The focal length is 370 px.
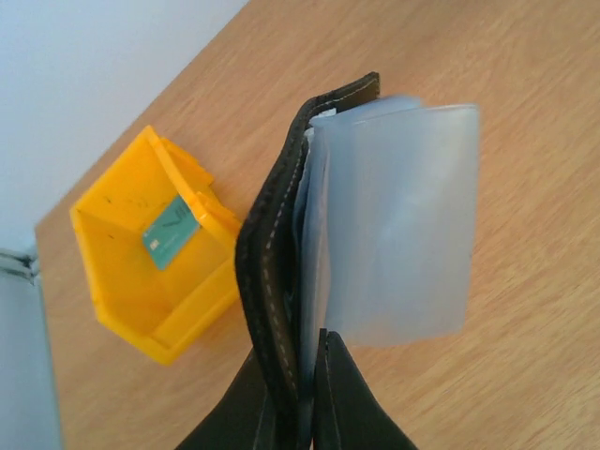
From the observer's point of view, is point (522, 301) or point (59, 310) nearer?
point (522, 301)

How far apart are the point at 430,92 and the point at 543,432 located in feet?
0.811

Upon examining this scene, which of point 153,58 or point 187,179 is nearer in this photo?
point 187,179

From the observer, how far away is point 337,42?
1.239 ft

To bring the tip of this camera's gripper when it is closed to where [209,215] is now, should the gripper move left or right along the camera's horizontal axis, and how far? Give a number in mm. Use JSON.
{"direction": "left", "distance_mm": 65}

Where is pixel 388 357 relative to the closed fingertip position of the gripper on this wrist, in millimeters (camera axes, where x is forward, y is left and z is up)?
(151, -61, -57)

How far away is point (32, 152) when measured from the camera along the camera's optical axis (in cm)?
47.7

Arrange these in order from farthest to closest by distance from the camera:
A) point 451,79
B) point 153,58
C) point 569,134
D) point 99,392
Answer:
point 153,58 > point 99,392 > point 451,79 > point 569,134

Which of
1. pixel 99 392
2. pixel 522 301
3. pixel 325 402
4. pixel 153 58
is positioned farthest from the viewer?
pixel 153 58

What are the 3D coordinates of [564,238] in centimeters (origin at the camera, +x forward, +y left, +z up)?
(22.2, -16.4, -1.0)

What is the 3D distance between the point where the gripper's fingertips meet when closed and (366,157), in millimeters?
62

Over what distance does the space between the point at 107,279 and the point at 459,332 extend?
0.276 m

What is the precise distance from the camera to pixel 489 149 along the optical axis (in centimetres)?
26.4

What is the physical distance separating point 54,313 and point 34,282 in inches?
5.58

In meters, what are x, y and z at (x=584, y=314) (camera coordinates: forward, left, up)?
(0.205, -0.162, -0.052)

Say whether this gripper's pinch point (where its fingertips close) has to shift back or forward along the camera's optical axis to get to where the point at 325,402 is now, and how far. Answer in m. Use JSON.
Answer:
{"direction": "back", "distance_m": 0.031}

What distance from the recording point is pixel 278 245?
7.0 cm

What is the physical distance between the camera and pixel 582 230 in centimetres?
22.0

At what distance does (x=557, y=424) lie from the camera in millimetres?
194

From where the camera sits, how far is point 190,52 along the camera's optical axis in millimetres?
496

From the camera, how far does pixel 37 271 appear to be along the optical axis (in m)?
0.534

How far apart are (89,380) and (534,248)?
0.416 metres

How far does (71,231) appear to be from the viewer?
0.490 m

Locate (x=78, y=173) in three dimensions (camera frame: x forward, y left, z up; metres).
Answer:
(0.527, 0.317, 0.070)

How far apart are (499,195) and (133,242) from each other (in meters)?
0.341

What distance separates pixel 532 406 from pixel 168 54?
1.725 ft

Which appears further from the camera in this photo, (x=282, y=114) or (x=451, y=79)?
(x=282, y=114)
